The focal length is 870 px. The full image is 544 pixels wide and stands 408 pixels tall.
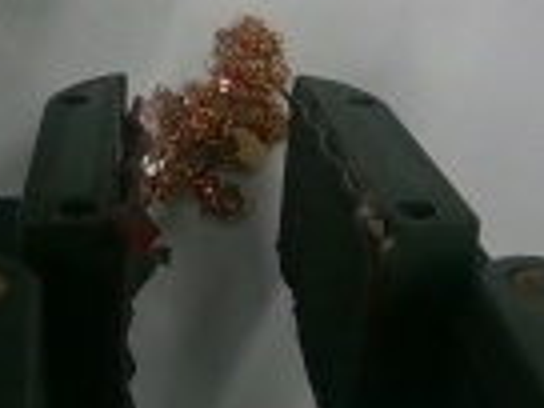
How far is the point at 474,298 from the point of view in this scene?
0.250 feet

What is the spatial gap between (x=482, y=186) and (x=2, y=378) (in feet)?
0.264

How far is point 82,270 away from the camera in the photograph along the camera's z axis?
0.074 m

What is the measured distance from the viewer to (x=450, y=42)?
4.77 inches

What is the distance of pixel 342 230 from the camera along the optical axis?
0.082 meters

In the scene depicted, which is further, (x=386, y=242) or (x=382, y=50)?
(x=382, y=50)

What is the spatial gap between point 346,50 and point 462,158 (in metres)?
0.022

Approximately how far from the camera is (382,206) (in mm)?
77

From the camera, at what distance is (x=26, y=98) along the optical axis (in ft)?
0.380

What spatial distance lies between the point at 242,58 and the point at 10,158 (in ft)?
0.114

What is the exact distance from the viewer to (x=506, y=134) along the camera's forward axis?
0.406 feet

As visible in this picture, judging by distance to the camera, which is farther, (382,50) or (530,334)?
(382,50)

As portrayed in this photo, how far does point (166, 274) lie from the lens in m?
0.122

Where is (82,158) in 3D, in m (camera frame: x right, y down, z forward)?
(-0.018, -0.004, 0.083)

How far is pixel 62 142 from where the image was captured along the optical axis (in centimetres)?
8.6

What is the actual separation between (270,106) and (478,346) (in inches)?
2.12

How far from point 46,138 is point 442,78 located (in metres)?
0.059

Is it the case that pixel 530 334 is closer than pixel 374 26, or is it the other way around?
pixel 530 334

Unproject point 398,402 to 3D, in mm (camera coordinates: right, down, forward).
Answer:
(11, 17, 81)

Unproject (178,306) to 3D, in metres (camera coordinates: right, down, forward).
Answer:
(-0.013, 0.014, 0.122)

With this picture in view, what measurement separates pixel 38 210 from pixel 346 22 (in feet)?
0.195
